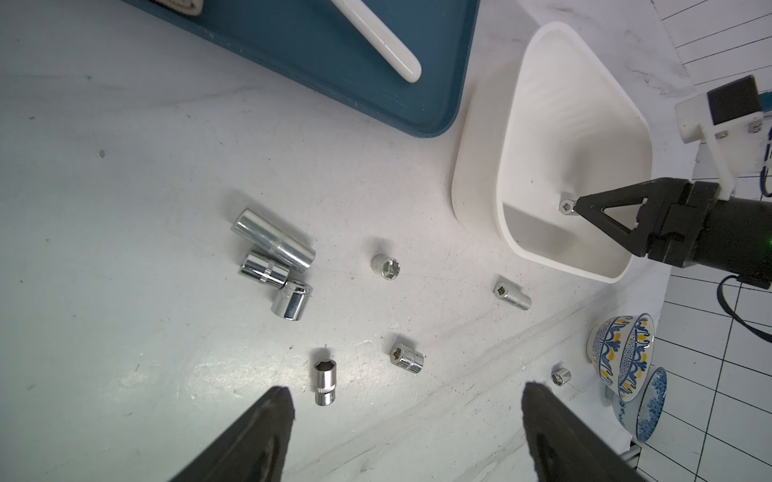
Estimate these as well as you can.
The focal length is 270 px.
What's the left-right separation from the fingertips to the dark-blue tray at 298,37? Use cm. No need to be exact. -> left 6 centimetres
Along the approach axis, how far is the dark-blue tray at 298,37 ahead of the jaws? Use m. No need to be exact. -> approx. 0.14 metres
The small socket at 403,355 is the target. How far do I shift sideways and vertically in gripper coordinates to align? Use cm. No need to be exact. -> right 1 centimetre, down 9 centimetres
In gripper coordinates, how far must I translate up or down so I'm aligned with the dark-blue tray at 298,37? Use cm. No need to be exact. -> up 12 centimetres
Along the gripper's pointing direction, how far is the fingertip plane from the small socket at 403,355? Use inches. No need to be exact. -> approx. 4 inches
